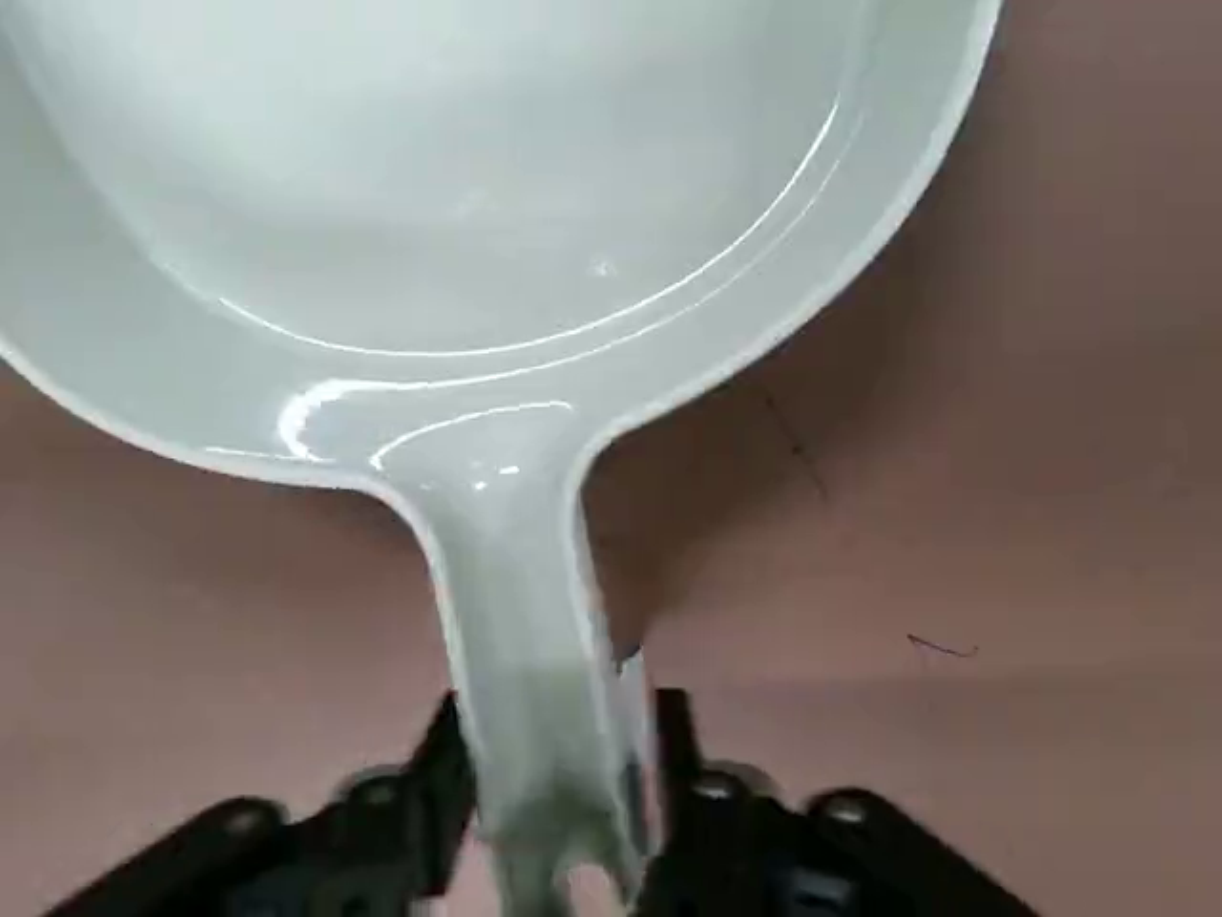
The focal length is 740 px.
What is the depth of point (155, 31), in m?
0.169
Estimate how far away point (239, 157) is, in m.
0.176
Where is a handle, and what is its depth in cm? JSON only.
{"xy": [485, 486], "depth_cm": 14.6}
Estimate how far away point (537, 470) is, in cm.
14.7
